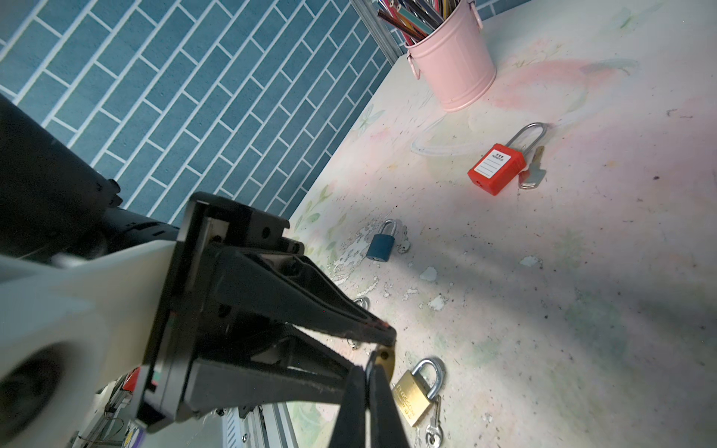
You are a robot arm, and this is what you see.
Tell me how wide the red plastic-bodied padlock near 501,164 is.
3.6 cm
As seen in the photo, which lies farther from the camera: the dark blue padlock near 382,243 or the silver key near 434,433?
The dark blue padlock
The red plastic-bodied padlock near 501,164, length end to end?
9.9 cm
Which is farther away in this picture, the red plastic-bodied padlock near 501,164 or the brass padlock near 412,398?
The red plastic-bodied padlock
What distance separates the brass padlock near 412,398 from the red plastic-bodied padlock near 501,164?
24.2 cm
